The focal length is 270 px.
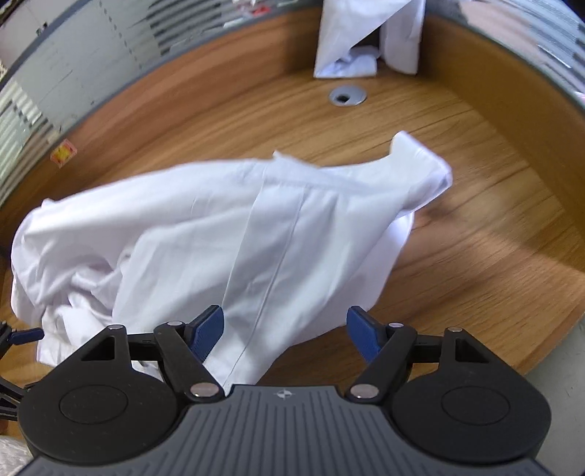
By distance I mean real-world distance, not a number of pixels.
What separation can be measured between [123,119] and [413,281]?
1.805ft

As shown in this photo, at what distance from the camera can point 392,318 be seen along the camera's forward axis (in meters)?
0.232

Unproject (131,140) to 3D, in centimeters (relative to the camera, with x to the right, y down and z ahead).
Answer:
(-30.8, -21.8, 46.4)

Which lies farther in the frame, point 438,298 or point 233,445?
point 438,298

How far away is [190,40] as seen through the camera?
13.94 inches

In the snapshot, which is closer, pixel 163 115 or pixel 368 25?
pixel 368 25

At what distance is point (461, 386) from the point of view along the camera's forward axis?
0.168 ft

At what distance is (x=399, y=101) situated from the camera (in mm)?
380

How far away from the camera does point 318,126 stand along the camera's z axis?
1.333ft

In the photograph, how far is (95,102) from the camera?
1.222ft

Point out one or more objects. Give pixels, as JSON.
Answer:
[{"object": "striped glass partition", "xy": [91, 73]}, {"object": "grey cable grommet", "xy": [347, 95]}]

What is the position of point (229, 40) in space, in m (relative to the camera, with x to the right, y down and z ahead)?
(-0.095, -0.367, 0.375)

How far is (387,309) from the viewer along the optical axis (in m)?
0.237

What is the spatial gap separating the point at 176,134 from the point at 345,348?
19.41 inches

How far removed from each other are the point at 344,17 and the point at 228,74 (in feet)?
0.784

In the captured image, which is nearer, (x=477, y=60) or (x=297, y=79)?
(x=477, y=60)

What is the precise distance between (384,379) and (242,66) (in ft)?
1.723

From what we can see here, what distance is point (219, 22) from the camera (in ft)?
1.121
